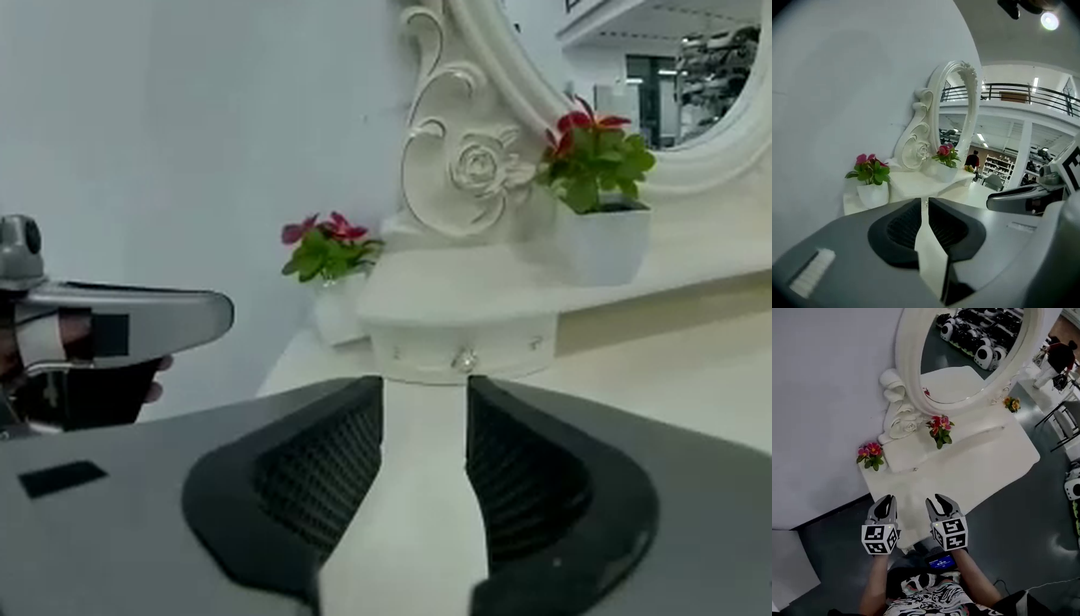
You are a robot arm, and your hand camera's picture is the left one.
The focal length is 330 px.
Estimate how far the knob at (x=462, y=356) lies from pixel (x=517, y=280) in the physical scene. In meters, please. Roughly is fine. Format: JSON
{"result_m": 0.08}
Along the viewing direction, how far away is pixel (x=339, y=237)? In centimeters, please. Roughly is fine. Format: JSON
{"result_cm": 33}
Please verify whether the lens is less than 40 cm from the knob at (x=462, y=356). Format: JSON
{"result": true}
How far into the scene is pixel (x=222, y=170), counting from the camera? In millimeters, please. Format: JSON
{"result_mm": 375}
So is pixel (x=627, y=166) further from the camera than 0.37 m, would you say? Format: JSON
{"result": false}
